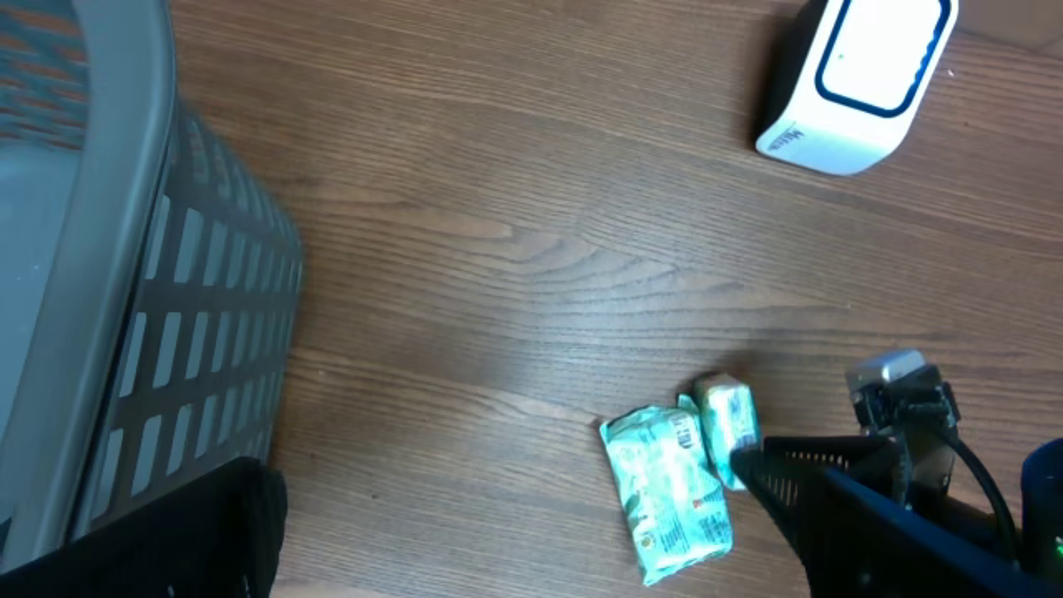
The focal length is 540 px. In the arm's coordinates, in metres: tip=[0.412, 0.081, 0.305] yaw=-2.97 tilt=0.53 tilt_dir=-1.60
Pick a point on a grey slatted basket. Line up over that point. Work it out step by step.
Grey slatted basket: pixel (163, 258)
Spot straight below the gripper: (484, 369)
Error right in the picture ~ -0.110 m
Error up in the picture ~ 0.051 m
Picture right, in the arm's axes = (cos(yaw), sin(yaw)) = (cos(-2.97), sin(-2.97)) = (-0.985, -0.171)
Picture up, in the arm's axes = (-sin(yaw), cos(yaw)) = (0.171, -0.985)
Move = error right * picture right + error up * picture up = -0.110 * (-0.985, -0.171) + 0.051 * (0.171, -0.985) = (0.117, -0.031) m
Goal = tip + move = (0.412, 0.081) + (0.117, -0.031) = (0.529, 0.050) m
Length of the move = sqrt(0.117**2 + (-0.031)**2) = 0.121 m
Lined up to begin with (within 0.02 m)? 0.121 >= 0.02, so no
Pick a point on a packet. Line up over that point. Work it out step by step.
Packet: pixel (670, 490)
Spot straight below the gripper: (484, 369)
Error right in the picture ~ 0.133 m
Error up in the picture ~ -0.084 m
Picture right, in the arm's axes = (cos(yaw), sin(yaw)) = (cos(-2.97), sin(-2.97)) = (-0.985, -0.171)
Picture up, in the arm's axes = (-sin(yaw), cos(yaw)) = (0.171, -0.985)
Move = error right * picture right + error up * picture up = 0.133 * (-0.985, -0.171) + (-0.084) * (0.171, -0.985) = (-0.145, 0.060) m
Goal = tip + move = (0.412, 0.081) + (-0.145, 0.060) = (0.267, 0.141) m
Length of the move = sqrt((-0.145)**2 + 0.060**2) = 0.157 m
Lined up to begin with (within 0.02 m)? 0.157 >= 0.02, so no
